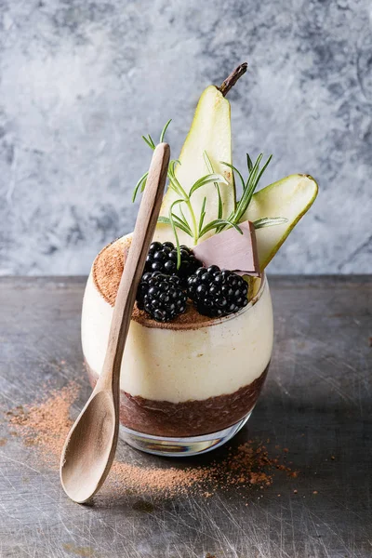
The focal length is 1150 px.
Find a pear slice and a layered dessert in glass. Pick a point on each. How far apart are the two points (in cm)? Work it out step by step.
Pear slice: pixel (195, 164), depth ≈ 52.6 cm
Layered dessert in glass: pixel (196, 293), depth ≈ 48.9 cm
Difference in the image plane ≈ 5.8 cm
Depth difference = 52.6 - 48.9 = 3.7 cm
Straight-line distance = sqrt(difference in the image plane^2 + depth difference^2) = sqrt(5.8^2 + 3.7^2) = 6.9 cm
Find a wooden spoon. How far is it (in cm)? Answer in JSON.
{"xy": [105, 394], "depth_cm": 49.7}
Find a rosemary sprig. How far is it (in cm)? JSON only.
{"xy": [203, 181], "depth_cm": 50.5}
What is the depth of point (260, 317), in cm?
51.3
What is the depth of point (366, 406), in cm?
57.8
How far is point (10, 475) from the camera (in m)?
0.528
